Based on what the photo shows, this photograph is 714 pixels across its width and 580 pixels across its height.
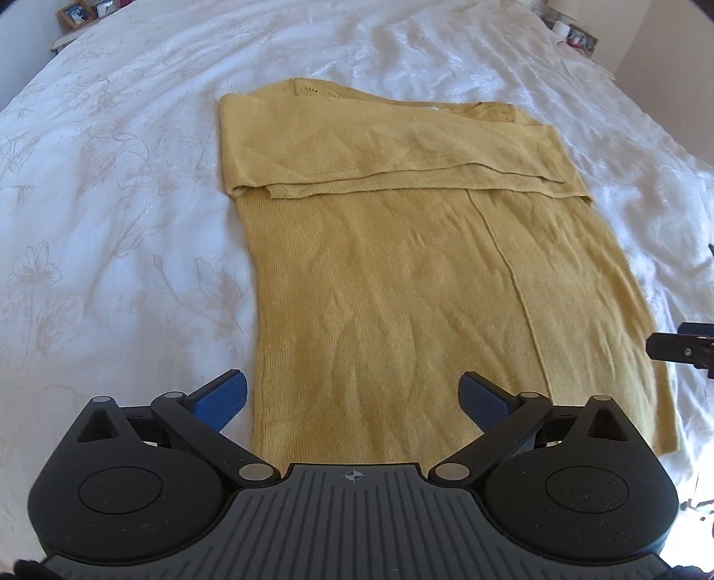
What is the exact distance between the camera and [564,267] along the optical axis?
27.0cm

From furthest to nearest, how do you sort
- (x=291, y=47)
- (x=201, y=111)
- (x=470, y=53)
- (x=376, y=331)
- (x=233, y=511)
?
(x=470, y=53) > (x=291, y=47) > (x=201, y=111) > (x=376, y=331) > (x=233, y=511)

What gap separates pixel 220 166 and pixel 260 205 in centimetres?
6.5

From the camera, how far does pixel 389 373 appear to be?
0.207 meters

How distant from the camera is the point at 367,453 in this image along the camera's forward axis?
17.8 cm

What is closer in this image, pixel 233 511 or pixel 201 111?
pixel 233 511

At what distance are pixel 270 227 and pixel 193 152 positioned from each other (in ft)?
0.409

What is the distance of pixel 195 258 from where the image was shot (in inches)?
8.83

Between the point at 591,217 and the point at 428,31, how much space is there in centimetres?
54.5

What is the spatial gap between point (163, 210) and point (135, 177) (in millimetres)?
60

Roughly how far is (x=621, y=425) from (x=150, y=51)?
0.685 m

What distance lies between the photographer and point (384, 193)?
0.905ft

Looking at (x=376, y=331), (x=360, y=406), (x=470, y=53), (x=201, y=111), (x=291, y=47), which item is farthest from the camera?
(x=470, y=53)

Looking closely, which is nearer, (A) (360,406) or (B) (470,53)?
(A) (360,406)

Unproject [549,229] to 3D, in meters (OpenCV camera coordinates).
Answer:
(0.194, -0.069, 0.284)

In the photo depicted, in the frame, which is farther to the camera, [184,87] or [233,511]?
[184,87]

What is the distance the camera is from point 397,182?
11.12 inches

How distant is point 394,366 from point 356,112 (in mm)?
267

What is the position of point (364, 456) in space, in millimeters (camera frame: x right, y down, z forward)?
(7, 90, 177)

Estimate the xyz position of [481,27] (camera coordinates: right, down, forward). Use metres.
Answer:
(0.359, -0.761, 0.647)

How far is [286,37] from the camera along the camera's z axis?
1.351ft

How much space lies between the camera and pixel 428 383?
20.7 centimetres

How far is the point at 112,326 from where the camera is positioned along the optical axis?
0.190 meters
